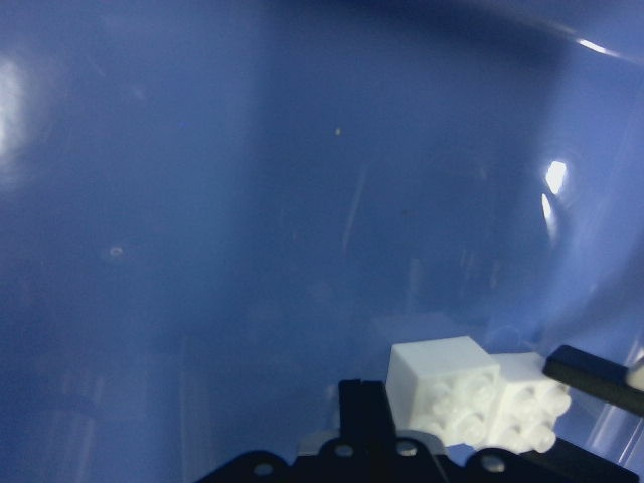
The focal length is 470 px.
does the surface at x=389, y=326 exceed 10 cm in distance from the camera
Yes.
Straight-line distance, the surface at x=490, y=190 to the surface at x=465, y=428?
8.1 cm.
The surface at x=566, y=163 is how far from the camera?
15.7 cm.
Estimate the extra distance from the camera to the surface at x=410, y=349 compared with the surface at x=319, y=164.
3.0 cm.
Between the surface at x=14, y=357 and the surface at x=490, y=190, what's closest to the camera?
The surface at x=14, y=357.
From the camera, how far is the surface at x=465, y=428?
15.8 cm.
